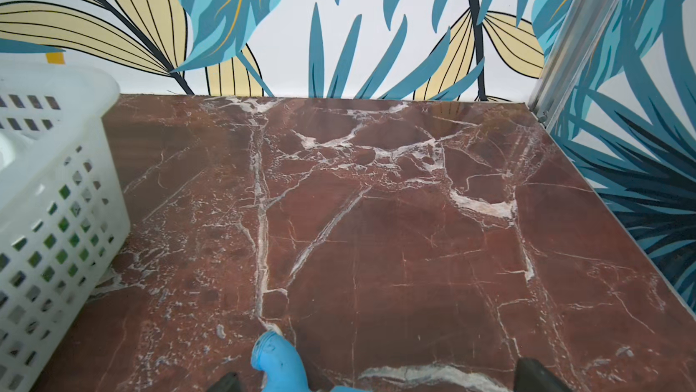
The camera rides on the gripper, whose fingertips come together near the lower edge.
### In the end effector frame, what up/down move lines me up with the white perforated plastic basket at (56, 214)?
23 millimeters up.

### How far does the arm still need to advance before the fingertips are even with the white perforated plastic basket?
About 65 millimeters, forward only.

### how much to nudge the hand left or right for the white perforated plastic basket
Should be 167 millimeters left.

